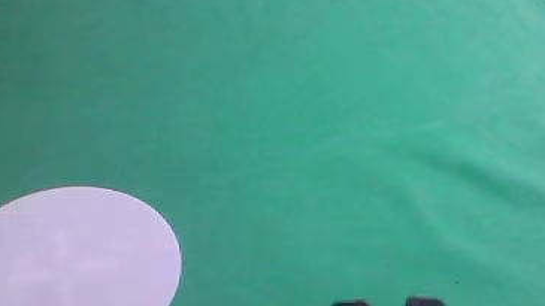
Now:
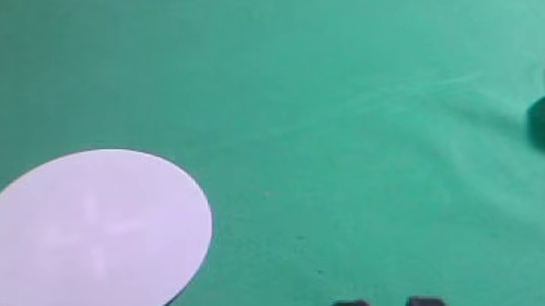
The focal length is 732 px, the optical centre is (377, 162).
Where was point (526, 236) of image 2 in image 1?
[488, 282]
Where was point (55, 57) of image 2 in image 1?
[29, 91]
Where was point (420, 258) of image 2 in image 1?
[385, 302]
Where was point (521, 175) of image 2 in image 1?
[485, 222]
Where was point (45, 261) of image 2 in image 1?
[13, 299]
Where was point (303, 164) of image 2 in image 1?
[274, 206]
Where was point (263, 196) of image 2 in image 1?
[233, 237]
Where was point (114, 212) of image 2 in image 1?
[84, 250]
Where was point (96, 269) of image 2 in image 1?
out of view
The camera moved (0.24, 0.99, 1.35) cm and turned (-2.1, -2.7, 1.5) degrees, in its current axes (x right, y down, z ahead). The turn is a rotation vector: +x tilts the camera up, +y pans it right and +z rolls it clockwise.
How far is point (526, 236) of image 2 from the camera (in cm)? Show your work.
In image 1: (488, 282)
Lens distortion: small
Without the rotation = (488, 282) rotated by (2.1, 2.7, -1.5) degrees = (526, 252)
Parallax in y = 252 − 236 = 16 px
Pixels from centre = 252 − 162 = 90 px
Depth = (focal length × move down − pixels from centre × move ahead) ÷ parallax = (732 × 0.99 − 90 × 1.35) ÷ 16 = (724.68 − 121.5) ÷ 16 = 603.18 ÷ 16 = 37.7 cm
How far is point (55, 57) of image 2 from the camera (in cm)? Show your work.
In image 1: (29, 91)
Lens distortion: small
Without the rotation = (29, 91) rotated by (2.1, 2.7, -1.5) degrees = (67, 74)
Parallax in y = 74 − 57 = 17 px
Pixels from centre = 74 − 162 = -88 px
Depth = (focal length × move down − pixels from centre × move ahead) ÷ parallax = (732 × 0.99 − (-88) × 1.35) ÷ 17 = (724.68 − (-118.8)) ÷ 17 = 843.48 ÷ 17 = 49.6 cm
